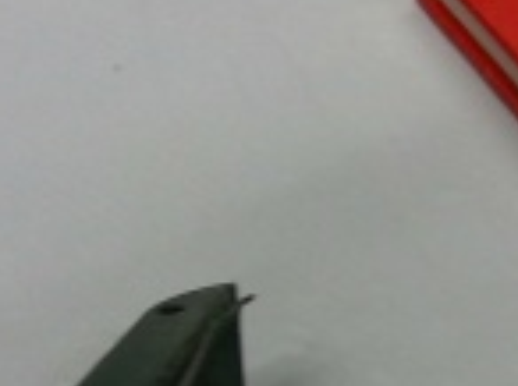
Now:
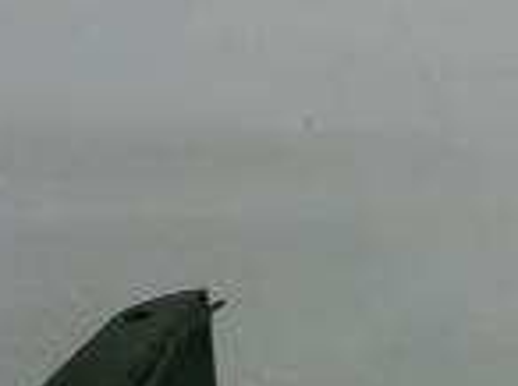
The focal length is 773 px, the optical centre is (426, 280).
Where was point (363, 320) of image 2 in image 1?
[214, 237]
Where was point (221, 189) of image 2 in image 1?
[45, 165]
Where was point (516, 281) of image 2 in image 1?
[370, 141]
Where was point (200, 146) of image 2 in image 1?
[16, 132]
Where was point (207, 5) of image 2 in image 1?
out of view
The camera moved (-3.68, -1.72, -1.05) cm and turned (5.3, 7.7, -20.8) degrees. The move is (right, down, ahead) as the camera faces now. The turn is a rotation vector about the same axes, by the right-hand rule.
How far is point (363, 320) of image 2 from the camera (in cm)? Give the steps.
In image 1: (214, 237)
Lens distortion: small
Corrected for the turn = (214, 237) rotated by (-5.3, -7.7, 20.8) degrees = (119, 212)
Parallax in x = 119 - 363 = -244 px
Pixels from centre = 119 - 426 = -307 px
Depth = (focal length * move right - pixels from centre * move ahead) / parallax = (773 * (-3.68) - (-307) * (-1.05)) / (-244) = (-2844.64 - 322.35) / (-244) = -3166.99 / (-244) = 13.0 cm
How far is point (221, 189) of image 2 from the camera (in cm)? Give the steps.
In image 1: (45, 165)
Lens distortion: small
Corrected for the turn = (45, 165) rotated by (-5.3, -7.7, 20.8) degrees = (-24, 76)
Parallax in x = -24 - 221 = -245 px
Pixels from centre = -24 - 426 = -450 px
Depth = (focal length * move right - pixels from centre * move ahead) / parallax = (773 * (-3.68) - (-450) * (-1.05)) / (-245) = (-2844.64 - 472.5) / (-245) = -3317.14 / (-245) = 13.5 cm
